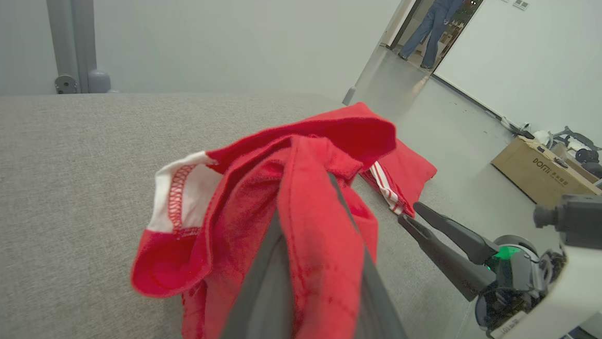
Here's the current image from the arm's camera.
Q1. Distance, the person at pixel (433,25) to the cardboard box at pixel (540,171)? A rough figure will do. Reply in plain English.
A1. The real-world distance between the person at pixel (433,25) and the cardboard box at pixel (540,171) is approximately 309 centimetres.

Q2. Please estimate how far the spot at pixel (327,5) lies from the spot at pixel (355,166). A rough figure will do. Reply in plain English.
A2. The vector from the spot at pixel (327,5) to the spot at pixel (355,166) has a length of 86 centimetres.

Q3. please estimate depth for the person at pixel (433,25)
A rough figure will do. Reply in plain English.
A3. From the viewpoint of this photo, the person at pixel (433,25) is 369 centimetres away.

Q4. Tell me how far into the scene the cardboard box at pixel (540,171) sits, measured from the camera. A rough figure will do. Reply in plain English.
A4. The cardboard box at pixel (540,171) sits 155 centimetres from the camera.

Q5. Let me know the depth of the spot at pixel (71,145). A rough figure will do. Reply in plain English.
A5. Relative to the camera, the spot at pixel (71,145) sits at a depth of 24 centimetres.

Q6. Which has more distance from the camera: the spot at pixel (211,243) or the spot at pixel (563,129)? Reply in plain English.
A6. Of the two, the spot at pixel (563,129) and the spot at pixel (211,243), the farther is the spot at pixel (563,129).

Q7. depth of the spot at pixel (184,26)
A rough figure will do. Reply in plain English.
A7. Looking through the camera, the spot at pixel (184,26) is about 59 centimetres away.

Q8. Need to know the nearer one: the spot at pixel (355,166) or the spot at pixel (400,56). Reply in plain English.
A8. Comparing the spot at pixel (355,166) with the spot at pixel (400,56), the nearer to the camera is the spot at pixel (355,166).

